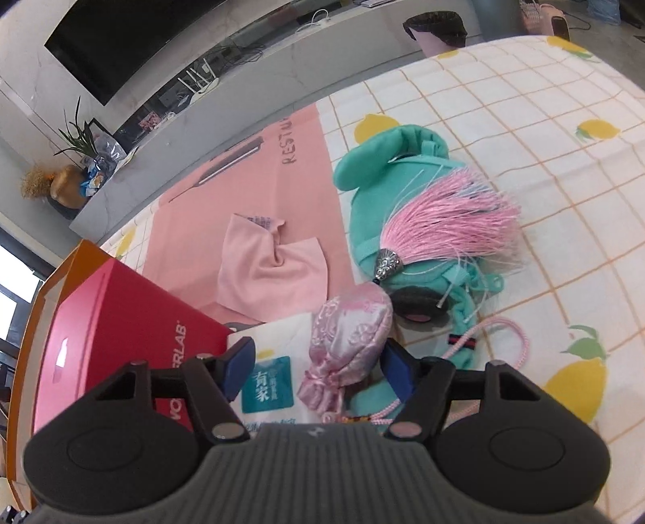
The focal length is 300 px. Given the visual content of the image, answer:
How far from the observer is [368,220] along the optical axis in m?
0.193

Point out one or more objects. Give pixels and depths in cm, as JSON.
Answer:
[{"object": "lemon-print cloth", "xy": [524, 133], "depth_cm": 19.4}, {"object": "folded pink cloth", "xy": [270, 266], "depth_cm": 23.6}, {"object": "pink tassel", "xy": [452, 220], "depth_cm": 15.1}, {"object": "pink satin pouch", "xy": [350, 337], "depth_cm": 13.5}, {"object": "red box", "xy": [121, 323], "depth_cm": 13.7}, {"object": "pink mat", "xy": [242, 194], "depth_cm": 32.8}]

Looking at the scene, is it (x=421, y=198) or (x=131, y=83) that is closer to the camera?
(x=421, y=198)

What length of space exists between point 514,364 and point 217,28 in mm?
1844

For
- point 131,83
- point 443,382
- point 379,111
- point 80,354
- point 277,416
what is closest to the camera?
point 443,382

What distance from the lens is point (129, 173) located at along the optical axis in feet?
5.258

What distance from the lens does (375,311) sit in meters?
0.135

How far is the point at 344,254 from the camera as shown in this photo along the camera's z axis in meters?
0.223

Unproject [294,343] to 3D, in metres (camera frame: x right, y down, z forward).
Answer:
(-0.014, 0.044, 0.182)

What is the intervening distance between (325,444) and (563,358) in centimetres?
14.4

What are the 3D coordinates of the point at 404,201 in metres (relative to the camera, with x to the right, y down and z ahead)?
(0.054, -0.044, 0.181)

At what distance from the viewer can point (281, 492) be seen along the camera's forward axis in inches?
1.82

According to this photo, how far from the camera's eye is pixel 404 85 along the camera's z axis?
296 millimetres

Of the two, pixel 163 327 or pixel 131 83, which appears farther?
pixel 131 83

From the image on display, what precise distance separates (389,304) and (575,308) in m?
0.115

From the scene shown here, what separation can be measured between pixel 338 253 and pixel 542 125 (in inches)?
8.56

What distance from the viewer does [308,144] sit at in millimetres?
316

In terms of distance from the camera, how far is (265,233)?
247mm
